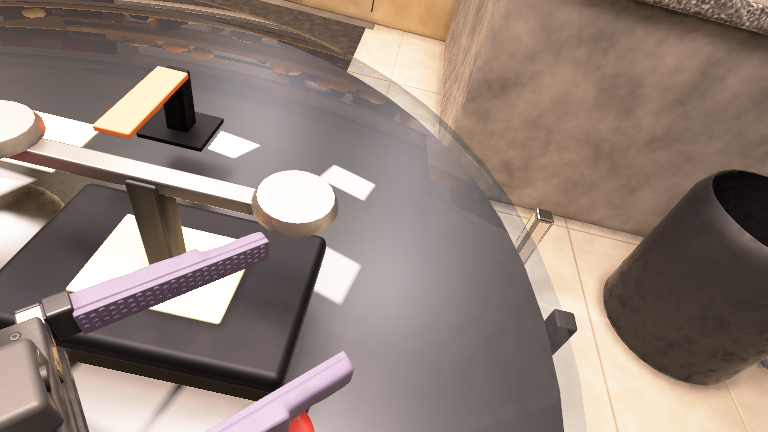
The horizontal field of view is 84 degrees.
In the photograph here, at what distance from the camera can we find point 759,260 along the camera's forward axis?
1092mm

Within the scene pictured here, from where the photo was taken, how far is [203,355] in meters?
0.371

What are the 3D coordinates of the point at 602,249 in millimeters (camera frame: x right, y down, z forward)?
(914, 140, 1802)

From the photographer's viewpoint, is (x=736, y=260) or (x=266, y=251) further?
(x=736, y=260)

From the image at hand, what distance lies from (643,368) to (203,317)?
59.43 inches

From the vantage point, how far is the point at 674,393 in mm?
1379

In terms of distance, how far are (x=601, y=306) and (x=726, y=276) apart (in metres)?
0.471

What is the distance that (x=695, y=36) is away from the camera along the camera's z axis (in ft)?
4.339

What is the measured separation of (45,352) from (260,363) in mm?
212

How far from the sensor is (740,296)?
3.768 ft

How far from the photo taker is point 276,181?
34.3 centimetres

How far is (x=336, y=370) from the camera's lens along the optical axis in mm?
207

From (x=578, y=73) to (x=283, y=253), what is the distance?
4.421ft

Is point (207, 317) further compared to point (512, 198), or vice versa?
point (512, 198)

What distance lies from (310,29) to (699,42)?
2.111 metres

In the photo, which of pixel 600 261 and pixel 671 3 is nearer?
pixel 671 3

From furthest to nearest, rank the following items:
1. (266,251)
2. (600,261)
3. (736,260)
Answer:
(600,261)
(736,260)
(266,251)

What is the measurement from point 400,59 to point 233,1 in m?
1.164

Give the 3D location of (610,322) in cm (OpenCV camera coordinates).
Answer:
(80.3, 37.8, 152.7)

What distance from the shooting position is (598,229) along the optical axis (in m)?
1.891

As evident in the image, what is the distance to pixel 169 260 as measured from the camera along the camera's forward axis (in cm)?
23.3

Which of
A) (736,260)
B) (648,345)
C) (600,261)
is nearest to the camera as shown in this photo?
(736,260)

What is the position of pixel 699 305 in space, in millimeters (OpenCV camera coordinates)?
(904, 256, 1234)
